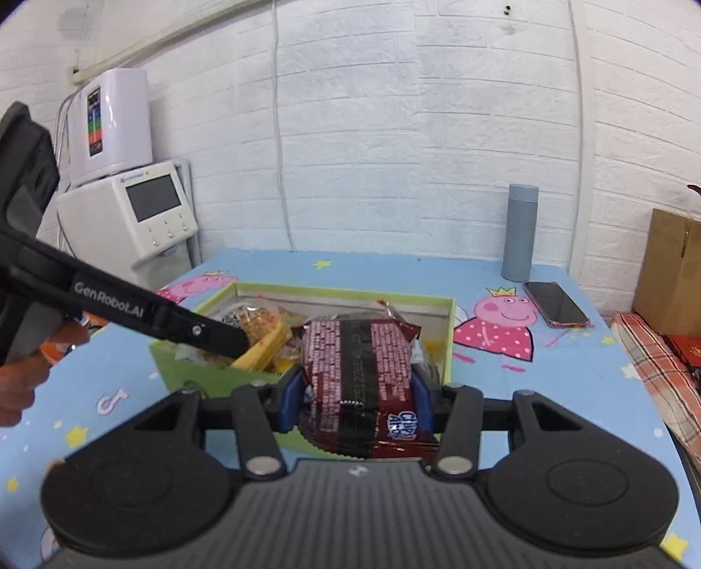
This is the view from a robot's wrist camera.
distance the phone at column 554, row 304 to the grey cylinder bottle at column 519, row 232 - 15.4 centimeters
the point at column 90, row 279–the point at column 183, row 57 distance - 92.1 centimeters
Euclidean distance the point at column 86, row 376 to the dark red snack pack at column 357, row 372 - 47.9 centimeters
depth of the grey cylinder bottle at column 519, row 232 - 55.0 centimeters
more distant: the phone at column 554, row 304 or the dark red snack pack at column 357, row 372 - The phone
